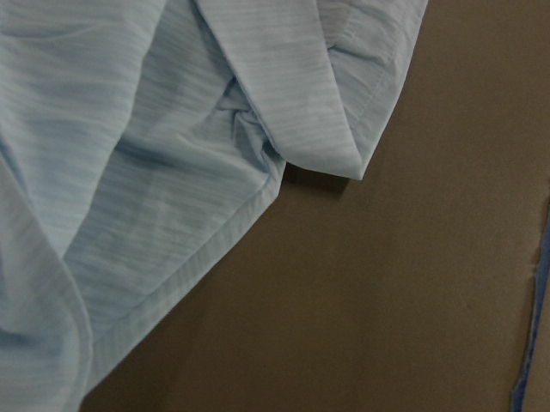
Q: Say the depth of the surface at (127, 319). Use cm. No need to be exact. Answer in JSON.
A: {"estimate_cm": 15}
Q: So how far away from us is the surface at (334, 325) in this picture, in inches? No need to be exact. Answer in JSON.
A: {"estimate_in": 7}
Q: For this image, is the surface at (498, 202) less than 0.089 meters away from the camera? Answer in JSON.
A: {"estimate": false}
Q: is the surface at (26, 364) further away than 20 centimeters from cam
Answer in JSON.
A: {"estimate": false}
